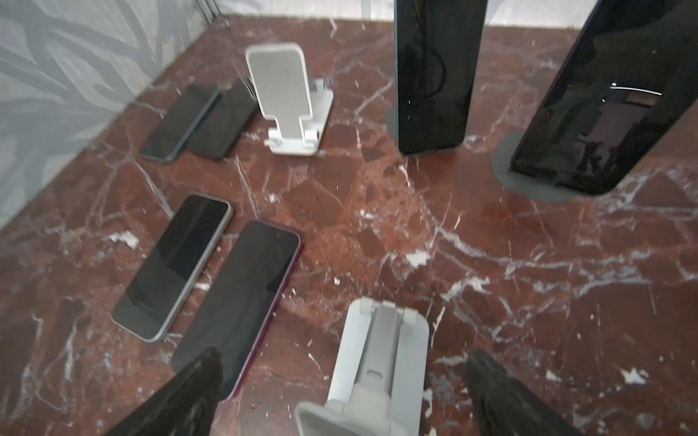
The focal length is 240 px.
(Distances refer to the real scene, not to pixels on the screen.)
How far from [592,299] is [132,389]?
39.4 cm

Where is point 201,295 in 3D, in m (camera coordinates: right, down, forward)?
(-0.141, 0.073, 0.253)

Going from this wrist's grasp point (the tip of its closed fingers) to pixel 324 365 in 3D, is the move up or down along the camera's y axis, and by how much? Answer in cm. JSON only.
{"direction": "down", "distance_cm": 6.3}

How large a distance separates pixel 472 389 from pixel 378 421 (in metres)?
0.056

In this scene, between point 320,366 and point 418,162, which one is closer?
point 320,366

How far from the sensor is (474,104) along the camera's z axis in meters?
0.301

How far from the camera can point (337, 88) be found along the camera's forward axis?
36.0cm

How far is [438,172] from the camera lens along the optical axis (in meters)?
0.267

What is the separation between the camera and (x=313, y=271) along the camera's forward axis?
243 millimetres

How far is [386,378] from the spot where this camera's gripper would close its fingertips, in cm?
6.8

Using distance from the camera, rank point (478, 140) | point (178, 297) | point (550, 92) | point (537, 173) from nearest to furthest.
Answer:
point (550, 92) → point (537, 173) → point (178, 297) → point (478, 140)

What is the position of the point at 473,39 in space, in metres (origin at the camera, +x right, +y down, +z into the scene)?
(0.112, -0.141, 0.205)

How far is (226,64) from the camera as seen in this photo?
0.447 m

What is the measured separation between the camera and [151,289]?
256 mm

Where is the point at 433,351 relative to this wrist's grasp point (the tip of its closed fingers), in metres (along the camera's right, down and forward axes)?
(0.075, 0.047, 0.101)

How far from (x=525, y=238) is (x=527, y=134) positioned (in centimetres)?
8.5

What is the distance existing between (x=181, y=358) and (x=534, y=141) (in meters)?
0.346

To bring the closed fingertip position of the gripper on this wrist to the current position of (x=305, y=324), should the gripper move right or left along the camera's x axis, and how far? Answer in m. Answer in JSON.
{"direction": "left", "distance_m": 0.029}

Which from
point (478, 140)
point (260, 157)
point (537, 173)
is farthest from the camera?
point (260, 157)

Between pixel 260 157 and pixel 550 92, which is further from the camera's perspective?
pixel 260 157

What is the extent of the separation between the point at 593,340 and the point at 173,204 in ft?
1.424

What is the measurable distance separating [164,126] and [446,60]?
0.399 metres

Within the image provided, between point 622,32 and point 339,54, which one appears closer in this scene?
point 622,32

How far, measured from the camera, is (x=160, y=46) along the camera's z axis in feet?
1.742

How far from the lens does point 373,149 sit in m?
0.297

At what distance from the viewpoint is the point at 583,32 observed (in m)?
0.153

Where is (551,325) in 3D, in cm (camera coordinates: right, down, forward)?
(16.3, 7.6, 18.9)
